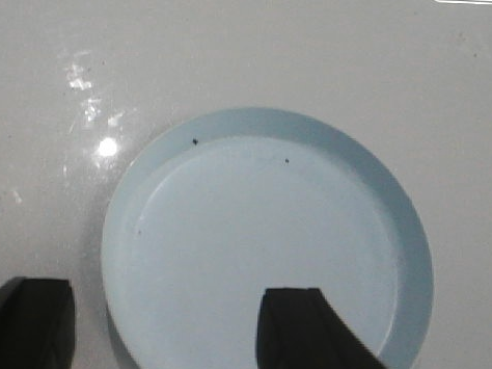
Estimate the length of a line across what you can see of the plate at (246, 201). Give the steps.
Real span ≈ 19.0 cm
Edges: (116, 326), (409, 199)
Span in pixels = √((409 - 116)² + (326 - 199)²) = 319 px
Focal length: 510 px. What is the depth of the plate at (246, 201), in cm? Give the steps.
Depth = focal length · real span / span in pixels = 510 · 19.0 / 319 = 30.4 cm
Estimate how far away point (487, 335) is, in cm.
29.5
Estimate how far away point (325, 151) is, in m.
0.34
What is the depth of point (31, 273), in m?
0.29
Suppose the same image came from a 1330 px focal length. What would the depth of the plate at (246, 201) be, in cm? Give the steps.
Depth = focal length · real span / span in pixels = 1330 · 19.0 / 319 = 79.2 cm
